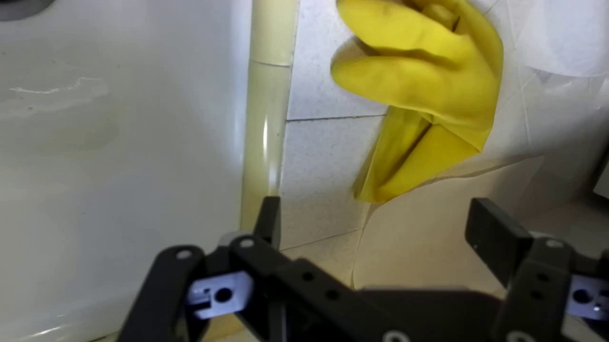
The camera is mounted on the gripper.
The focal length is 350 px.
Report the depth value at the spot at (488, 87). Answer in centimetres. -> It's 25.3 cm away.
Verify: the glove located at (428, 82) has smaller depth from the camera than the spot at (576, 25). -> Yes
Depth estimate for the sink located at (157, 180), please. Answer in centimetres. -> Its depth is about 22.8 cm.
